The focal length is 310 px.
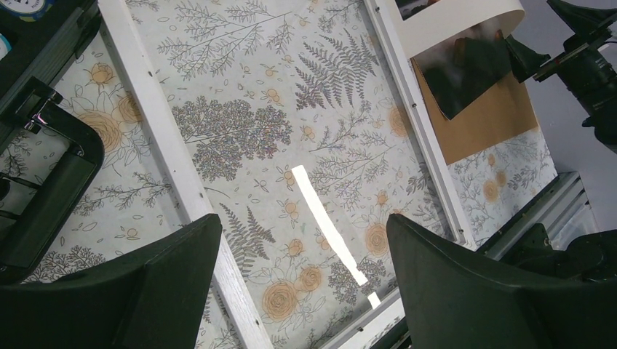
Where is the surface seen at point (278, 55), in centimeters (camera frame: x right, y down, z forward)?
(-3.7, -14.4, 36.8)

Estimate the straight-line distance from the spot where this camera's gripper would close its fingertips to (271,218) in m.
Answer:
0.194

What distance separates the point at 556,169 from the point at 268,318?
0.742 meters

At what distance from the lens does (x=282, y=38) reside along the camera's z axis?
1.226 ft

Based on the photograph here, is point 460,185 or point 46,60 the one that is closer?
point 46,60

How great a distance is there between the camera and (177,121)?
1.001 ft

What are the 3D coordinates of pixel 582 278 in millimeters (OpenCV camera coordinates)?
(376, 138, 427)

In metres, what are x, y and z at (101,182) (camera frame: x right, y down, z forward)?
(-0.181, 0.004, 0.268)

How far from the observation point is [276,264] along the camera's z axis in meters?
0.333

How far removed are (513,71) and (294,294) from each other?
0.531m

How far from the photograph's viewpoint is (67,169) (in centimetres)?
23.9

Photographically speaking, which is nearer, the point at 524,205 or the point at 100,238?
the point at 100,238

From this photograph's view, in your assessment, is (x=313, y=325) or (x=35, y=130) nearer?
(x=35, y=130)

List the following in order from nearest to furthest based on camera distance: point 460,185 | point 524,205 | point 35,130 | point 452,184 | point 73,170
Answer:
point 35,130, point 73,170, point 452,184, point 460,185, point 524,205

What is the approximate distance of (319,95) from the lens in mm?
388

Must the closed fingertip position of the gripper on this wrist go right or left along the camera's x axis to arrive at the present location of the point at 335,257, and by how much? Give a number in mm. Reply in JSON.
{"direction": "right", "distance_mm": 33}

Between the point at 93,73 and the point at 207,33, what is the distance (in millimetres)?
117

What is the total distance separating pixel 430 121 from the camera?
476 mm

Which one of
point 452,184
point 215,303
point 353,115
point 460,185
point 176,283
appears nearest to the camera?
point 176,283

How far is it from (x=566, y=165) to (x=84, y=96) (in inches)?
34.77

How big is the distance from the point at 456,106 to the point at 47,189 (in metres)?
0.531

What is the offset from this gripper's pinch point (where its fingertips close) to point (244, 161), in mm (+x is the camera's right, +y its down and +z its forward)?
(-67, -36, 183)

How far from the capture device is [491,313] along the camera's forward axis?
65mm

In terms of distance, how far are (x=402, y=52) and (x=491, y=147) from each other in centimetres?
25.1

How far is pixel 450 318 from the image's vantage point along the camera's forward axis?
8.4 centimetres

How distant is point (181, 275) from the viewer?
102 millimetres

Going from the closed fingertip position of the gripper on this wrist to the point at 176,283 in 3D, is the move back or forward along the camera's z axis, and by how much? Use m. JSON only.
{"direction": "back", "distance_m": 0.052}
